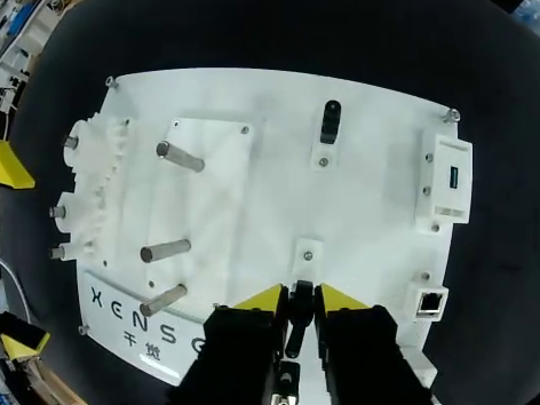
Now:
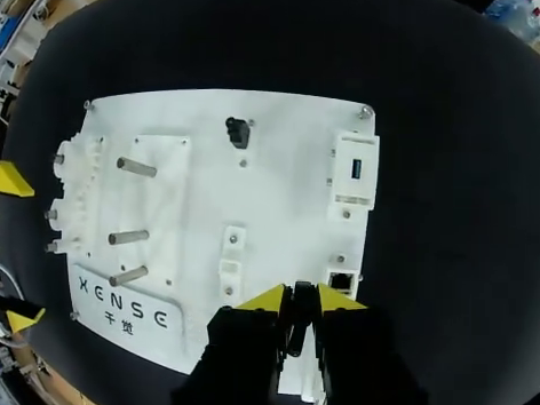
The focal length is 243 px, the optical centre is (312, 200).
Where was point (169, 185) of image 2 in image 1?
[223, 183]
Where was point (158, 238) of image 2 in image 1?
[204, 250]
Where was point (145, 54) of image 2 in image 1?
[185, 28]
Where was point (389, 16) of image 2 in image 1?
[455, 19]
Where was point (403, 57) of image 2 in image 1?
[473, 63]
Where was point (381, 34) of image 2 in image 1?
[451, 36]
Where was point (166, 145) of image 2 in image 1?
[219, 132]
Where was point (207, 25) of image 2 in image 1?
[263, 2]
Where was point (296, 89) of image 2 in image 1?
[377, 83]
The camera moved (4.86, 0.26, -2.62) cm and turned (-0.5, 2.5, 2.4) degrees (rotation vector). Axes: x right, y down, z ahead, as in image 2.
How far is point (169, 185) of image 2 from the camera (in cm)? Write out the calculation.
In image 1: (223, 183)
Lens distortion: too large to triangulate
Depth by eye ~ 16.3 cm
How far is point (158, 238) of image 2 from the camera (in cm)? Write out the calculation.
In image 1: (204, 250)
Lens distortion: too large to triangulate
Depth by eye ~ 16.1 cm
